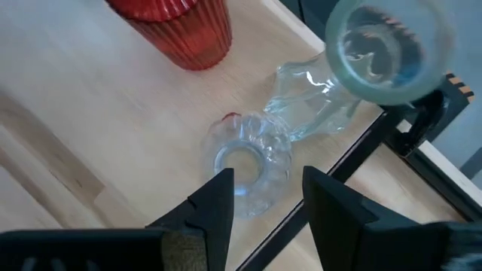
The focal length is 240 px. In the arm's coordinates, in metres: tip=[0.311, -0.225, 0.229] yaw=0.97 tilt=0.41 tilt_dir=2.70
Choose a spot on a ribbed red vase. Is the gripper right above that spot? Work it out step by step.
Ribbed red vase: pixel (184, 25)
Spot straight below the gripper: (266, 164)
Gap right in the picture ≈ -0.043 m
Gap up in the picture ≈ 0.075 m
Picture right, in the arm's axes = (cos(yaw), sin(yaw)) = (cos(0.97), sin(0.97)) = (0.565, 0.825)
Picture up, in the arm's axes = (-sin(yaw), cos(yaw)) = (-0.825, 0.565)
Move = gap right · picture right + gap up · picture up = -0.043 · (0.565, 0.825) + 0.075 · (-0.825, 0.565) = (-0.086, 0.007) m
Goal = tip + move = (0.311, -0.225) + (-0.086, 0.007) = (0.225, -0.218) m
Length of the move = √((-0.086)² + 0.007²) = 0.086 m
Lined up (within 0.02 m)? 0.086 ≥ 0.02, so no
